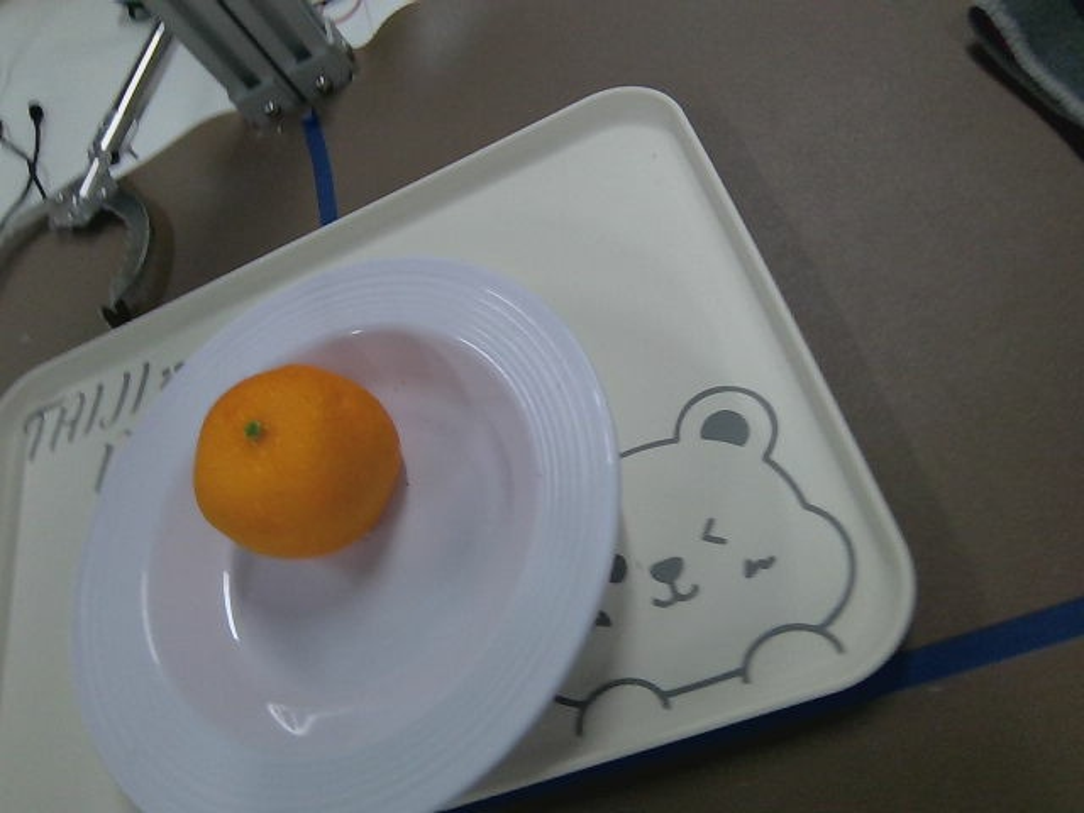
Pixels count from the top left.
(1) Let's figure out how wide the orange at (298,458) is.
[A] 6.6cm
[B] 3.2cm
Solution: A
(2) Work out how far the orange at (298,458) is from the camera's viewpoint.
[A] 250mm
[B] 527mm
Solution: A
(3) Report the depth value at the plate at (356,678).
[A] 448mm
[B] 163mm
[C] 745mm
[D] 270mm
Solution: D
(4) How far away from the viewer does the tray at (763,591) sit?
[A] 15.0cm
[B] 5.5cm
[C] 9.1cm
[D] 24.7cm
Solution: D
